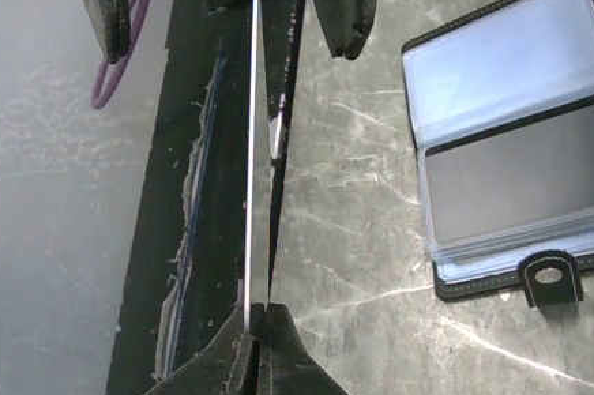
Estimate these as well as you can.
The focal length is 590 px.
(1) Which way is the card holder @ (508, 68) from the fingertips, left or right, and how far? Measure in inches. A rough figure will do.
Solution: 5 in right
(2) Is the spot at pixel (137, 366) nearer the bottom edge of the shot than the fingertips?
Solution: yes
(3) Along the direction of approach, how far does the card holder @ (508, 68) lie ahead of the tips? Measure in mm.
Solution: 176 mm
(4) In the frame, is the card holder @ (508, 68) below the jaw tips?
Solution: no
